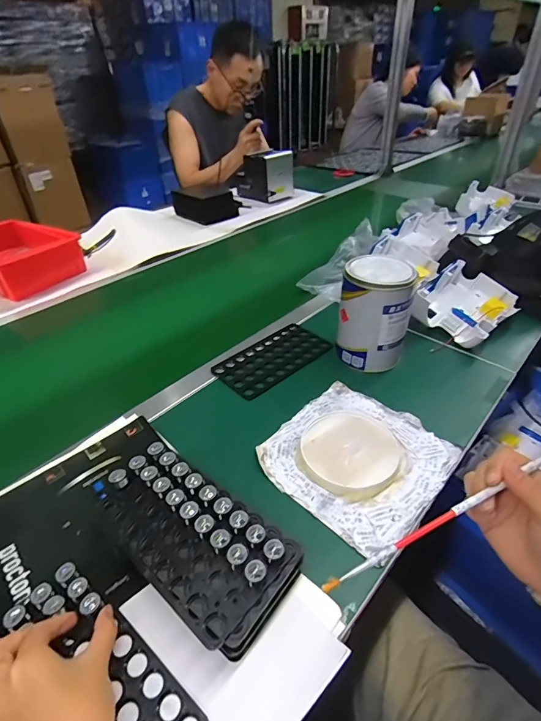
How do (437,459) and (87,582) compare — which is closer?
(87,582)

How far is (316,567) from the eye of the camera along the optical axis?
397 millimetres

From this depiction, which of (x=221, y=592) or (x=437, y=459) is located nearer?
(x=221, y=592)

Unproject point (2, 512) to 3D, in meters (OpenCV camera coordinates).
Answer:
(-0.301, 0.171, 0.441)

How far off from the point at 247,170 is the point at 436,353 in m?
0.992

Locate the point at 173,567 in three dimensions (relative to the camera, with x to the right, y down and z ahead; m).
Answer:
(-0.086, 0.184, 0.349)

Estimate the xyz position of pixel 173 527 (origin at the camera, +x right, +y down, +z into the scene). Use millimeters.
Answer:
(-93, 160, 378)

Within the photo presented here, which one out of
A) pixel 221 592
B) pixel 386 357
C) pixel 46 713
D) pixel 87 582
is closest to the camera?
pixel 46 713

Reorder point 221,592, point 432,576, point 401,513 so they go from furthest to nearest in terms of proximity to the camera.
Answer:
point 432,576 > point 401,513 > point 221,592

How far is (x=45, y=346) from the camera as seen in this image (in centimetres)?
115.0

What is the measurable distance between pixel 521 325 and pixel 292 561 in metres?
0.628

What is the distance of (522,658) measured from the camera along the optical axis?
0.699m

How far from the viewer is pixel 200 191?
5.130ft

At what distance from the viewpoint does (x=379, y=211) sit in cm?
149.9

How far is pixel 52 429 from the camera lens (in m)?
1.182

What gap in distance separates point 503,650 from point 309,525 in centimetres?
58.7

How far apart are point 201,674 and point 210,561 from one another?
8.5 centimetres

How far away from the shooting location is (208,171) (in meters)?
1.491

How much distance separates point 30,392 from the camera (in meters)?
1.145

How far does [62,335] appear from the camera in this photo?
1.165 m

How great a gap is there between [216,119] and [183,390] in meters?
1.321

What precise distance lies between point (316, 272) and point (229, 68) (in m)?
1.011

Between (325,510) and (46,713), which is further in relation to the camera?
(325,510)
